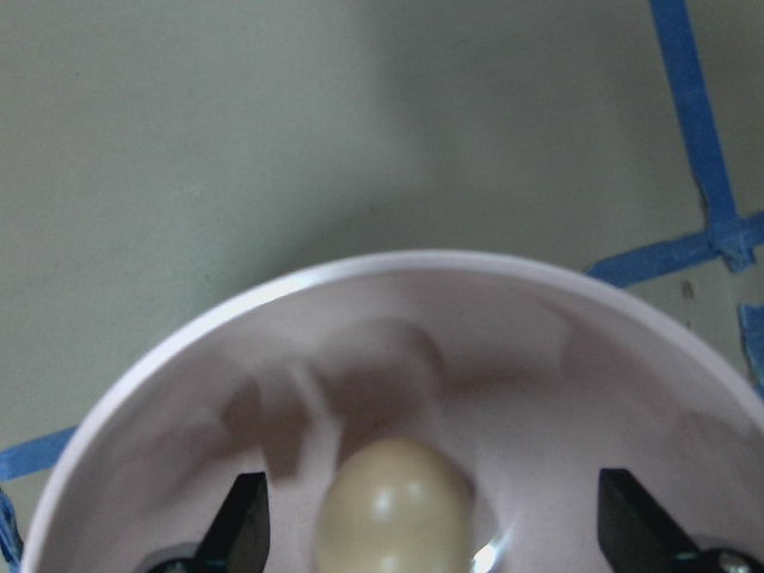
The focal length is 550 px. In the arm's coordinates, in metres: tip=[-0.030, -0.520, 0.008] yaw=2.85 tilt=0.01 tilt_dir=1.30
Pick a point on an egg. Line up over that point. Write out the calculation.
Egg: at (394, 509)
Going straight down, the gripper lands at: (428, 486)
Gap right in the image ≈ -0.010 m
Gap up in the image ≈ 0.002 m
Image right, in the arm's axes = (cos(yaw), sin(yaw)) = (cos(2.85), sin(2.85)) = (-0.958, 0.287)
Image up, in the arm's axes = (-sin(yaw), cos(yaw)) = (-0.287, -0.958)
Move = gap right × image right + gap up × image up = -0.010 × (-0.958, 0.287) + 0.002 × (-0.287, -0.958) = (0.009, -0.005) m
Target = tip + move = (-0.030, -0.520) + (0.009, -0.005) = (-0.021, -0.525) m
Length of the move = √(0.009² + (-0.005)²) = 0.010 m
Lined up before the move (within 0.02 m)? 0.010 < 0.02, so yes
